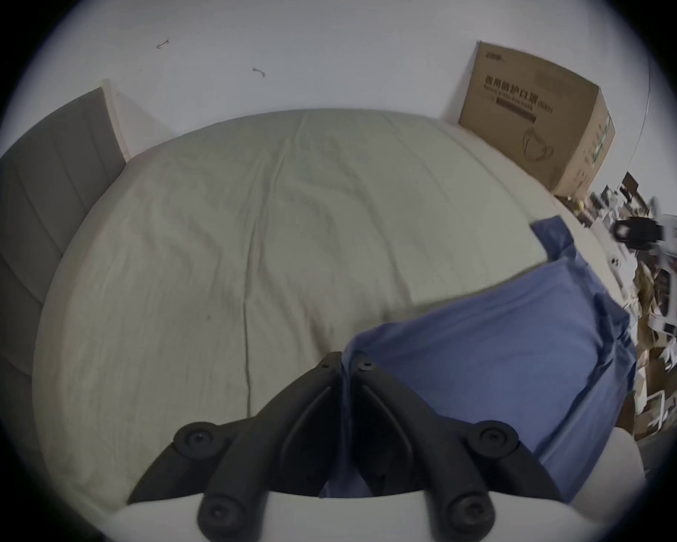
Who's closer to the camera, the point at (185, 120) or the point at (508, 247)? point at (508, 247)
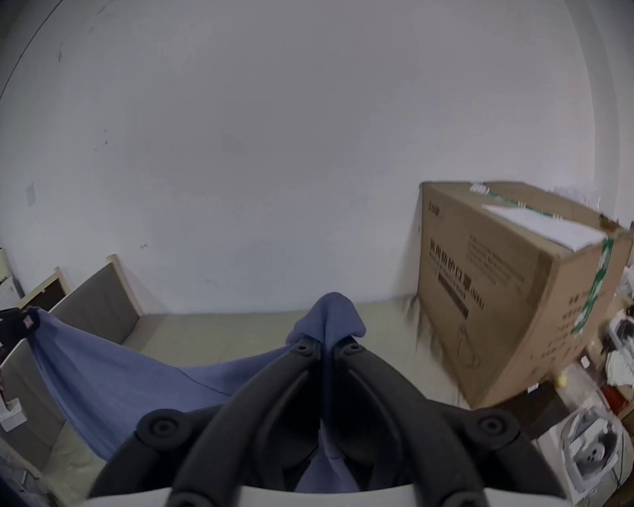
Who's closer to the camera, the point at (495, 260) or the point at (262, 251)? point at (495, 260)
